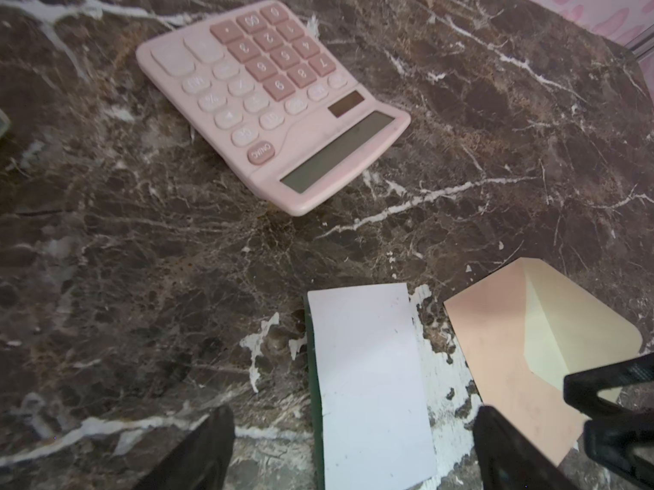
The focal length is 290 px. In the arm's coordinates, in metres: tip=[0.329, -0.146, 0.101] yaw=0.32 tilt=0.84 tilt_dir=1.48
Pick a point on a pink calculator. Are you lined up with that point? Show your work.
Pink calculator: pixel (296, 126)
Spot straight below the gripper: (286, 389)
Error right in the picture ≈ -0.009 m (measured in the arm's xy plane; from this camera angle, the point appears right of the landing spot)
Error up in the picture ≈ 0.153 m
Picture right, in the arm's axes = (cos(yaw), sin(yaw)) = (cos(0.32), sin(0.32)) = (0.949, 0.315)
Picture up, in the arm's axes = (-sin(yaw), cos(yaw)) = (-0.315, 0.949)
Move = error right × picture right + error up × picture up = -0.009 × (0.949, 0.315) + 0.153 × (-0.315, 0.949) = (-0.057, 0.142) m
Goal = tip + move = (0.329, -0.146) + (-0.057, 0.142) = (0.272, -0.004) m
Length of the move = √((-0.057)² + 0.142²) = 0.153 m
Lined up (within 0.02 m)? 0.153 ≥ 0.02, so no
